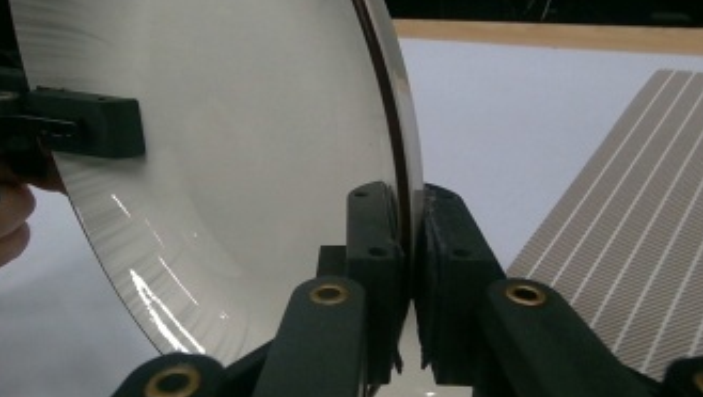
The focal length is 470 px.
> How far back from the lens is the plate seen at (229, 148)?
Somewhere near 170 millimetres.
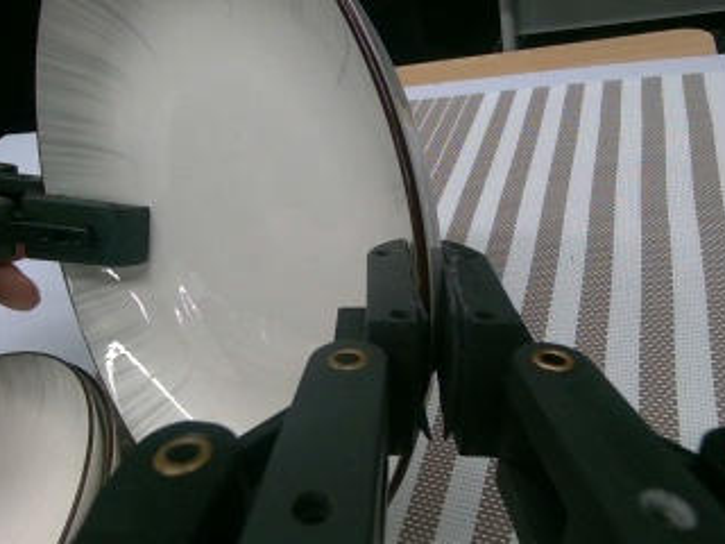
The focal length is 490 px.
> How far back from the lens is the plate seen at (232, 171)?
Somewhere near 168 millimetres.
